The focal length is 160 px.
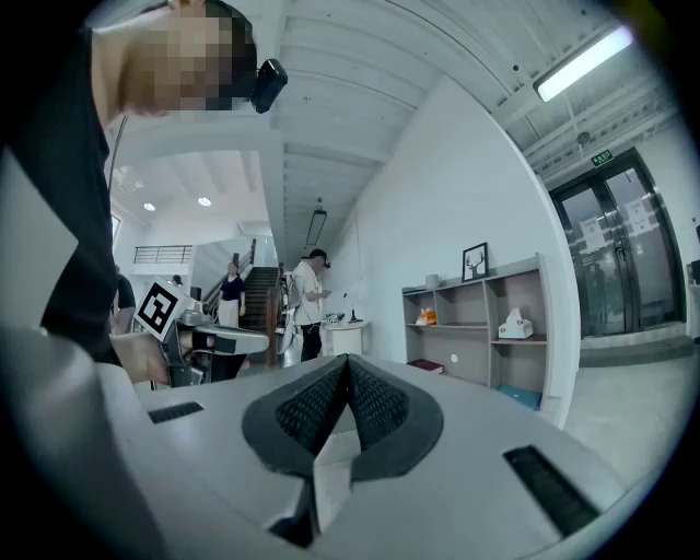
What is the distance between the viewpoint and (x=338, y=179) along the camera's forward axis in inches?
82.08

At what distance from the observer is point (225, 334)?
182 millimetres

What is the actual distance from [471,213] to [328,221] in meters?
2.689

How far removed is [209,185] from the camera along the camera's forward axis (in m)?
2.227

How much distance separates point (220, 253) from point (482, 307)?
5.028 metres

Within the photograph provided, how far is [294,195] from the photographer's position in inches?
90.99

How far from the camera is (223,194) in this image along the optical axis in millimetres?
2575

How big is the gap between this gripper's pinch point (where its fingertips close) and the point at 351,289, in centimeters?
252.5

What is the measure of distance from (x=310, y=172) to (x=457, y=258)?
199.1 centimetres

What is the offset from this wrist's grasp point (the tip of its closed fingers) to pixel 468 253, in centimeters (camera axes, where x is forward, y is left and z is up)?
(70.1, -67.4, 19.1)

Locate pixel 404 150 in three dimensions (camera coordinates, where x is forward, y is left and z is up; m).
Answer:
(1.325, -0.524, 1.236)

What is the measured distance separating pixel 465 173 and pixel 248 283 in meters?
5.575

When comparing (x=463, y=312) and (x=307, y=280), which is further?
(x=307, y=280)

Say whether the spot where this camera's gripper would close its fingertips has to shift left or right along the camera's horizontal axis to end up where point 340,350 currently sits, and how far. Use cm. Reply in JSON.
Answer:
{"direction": "left", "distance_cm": 8.5}

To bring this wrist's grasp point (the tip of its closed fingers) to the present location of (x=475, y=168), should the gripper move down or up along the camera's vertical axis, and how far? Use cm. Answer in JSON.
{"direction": "up", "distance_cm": 68.5}

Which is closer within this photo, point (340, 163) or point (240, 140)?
point (240, 140)

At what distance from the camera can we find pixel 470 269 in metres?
0.765

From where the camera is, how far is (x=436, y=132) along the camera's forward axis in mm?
925

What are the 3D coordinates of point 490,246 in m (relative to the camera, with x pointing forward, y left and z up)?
(0.693, -0.724, 0.160)

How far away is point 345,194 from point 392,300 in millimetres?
1784

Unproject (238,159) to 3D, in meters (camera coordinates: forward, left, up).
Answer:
(1.919, 1.703, 1.820)

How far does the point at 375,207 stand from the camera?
1.900 meters

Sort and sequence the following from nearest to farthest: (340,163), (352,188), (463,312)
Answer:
1. (463,312)
2. (340,163)
3. (352,188)

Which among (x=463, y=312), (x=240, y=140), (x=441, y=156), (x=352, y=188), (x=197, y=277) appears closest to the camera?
(x=463, y=312)

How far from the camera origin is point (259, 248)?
18.000 feet

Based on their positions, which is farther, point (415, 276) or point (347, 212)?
point (347, 212)

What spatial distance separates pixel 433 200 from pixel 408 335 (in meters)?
1.004
